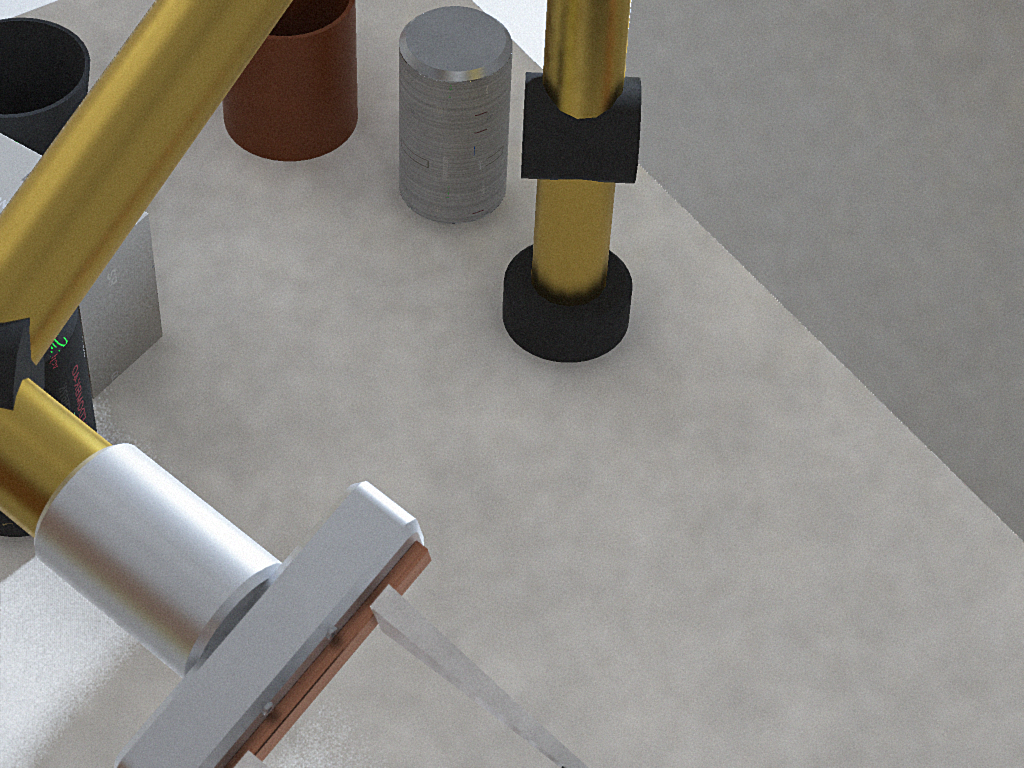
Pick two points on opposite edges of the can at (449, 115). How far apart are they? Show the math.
True size ≈ 6.5 cm
Endpoints: (399, 115), (509, 115)
Size in pixels = 509 − 399 = 110 px
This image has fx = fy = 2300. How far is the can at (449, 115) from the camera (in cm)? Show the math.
Depth = focal length × true size / size in pixels = 2300 × 6.5 / 110 = 135.9 cm
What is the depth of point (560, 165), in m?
1.221
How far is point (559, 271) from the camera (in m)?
1.293
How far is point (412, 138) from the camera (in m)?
1.358
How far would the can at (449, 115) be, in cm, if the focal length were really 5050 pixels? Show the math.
Depth = focal length × true size / size in pixels = 5050 × 6.5 / 110 = 298.4 cm
